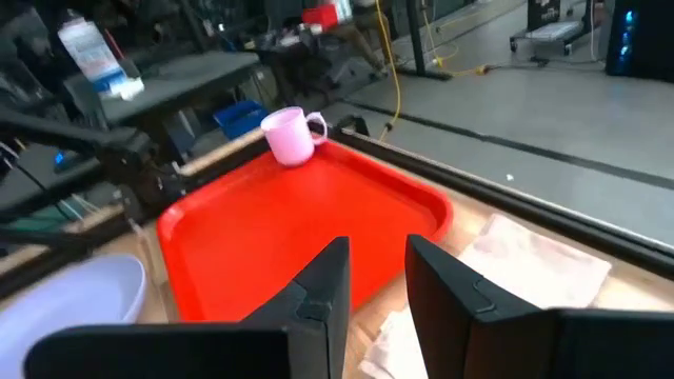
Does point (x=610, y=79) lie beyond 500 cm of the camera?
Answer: No
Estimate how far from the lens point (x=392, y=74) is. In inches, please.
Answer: Roughly 133.9 in
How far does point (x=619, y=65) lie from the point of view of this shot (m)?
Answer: Roughly 2.235 m
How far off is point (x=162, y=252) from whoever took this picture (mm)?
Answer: Roughly 538 mm
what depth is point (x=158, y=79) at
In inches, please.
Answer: Roughly 46.7 in
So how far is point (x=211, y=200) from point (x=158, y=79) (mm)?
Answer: Roughly 765 mm
